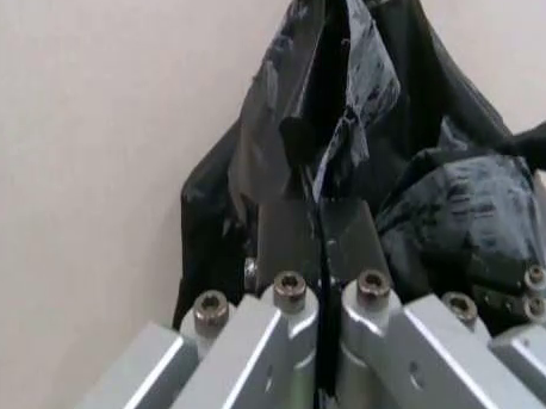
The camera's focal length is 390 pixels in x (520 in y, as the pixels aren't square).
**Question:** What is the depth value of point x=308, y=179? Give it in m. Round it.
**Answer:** 0.14 meters from the camera.

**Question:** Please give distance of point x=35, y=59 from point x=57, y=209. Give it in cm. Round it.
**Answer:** 8 centimeters or so.

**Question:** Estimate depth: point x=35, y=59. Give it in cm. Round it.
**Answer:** I'd estimate 26 centimeters.

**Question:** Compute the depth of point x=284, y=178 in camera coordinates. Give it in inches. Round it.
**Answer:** The camera is 6 inches from point x=284, y=178.

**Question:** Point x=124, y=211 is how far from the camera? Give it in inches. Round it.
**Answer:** It's about 12 inches away.

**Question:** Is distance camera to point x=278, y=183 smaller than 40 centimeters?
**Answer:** Yes.

